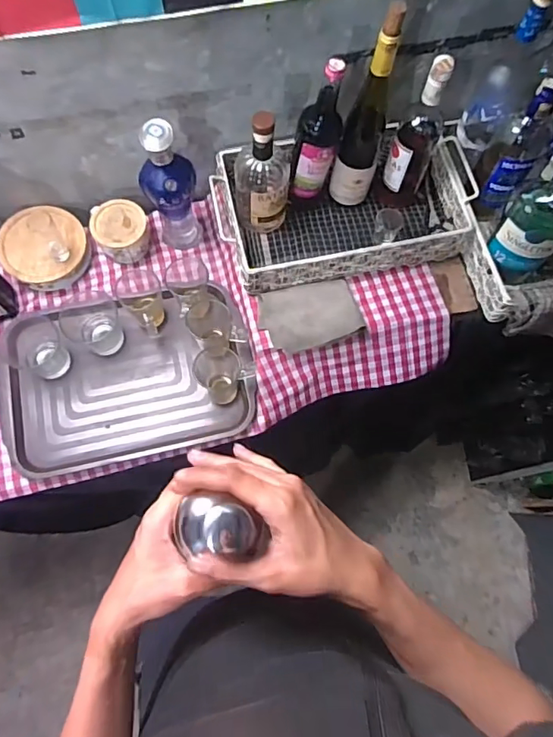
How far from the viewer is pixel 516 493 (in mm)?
1462

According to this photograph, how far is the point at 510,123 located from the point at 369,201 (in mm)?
256

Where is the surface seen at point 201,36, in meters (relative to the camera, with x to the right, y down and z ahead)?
(-0.103, -0.455, 0.685)

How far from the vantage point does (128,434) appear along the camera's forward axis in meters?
0.86

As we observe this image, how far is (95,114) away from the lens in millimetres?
762

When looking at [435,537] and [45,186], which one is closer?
[45,186]

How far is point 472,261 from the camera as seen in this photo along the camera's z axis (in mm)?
897

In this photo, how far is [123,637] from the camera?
16.26 inches

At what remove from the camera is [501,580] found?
1.43m

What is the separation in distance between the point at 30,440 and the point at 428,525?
1098mm

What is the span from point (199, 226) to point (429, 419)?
2.822 ft

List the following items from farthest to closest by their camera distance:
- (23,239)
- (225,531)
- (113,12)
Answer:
(23,239)
(113,12)
(225,531)

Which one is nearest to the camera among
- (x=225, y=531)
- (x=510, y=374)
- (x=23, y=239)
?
(x=225, y=531)

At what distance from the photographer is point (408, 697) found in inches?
12.31

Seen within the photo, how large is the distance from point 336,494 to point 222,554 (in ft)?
3.82

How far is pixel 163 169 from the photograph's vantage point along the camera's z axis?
774 millimetres

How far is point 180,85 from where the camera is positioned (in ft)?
2.46

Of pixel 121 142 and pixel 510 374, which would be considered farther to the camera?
pixel 510 374

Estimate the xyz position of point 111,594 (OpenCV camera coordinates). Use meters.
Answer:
(-0.141, 0.194, 0.424)

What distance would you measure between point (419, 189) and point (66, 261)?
664 mm

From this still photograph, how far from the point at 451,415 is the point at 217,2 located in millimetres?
1099

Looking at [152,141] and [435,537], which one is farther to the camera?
[435,537]

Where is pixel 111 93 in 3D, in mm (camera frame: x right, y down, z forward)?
(-244, -406, 738)
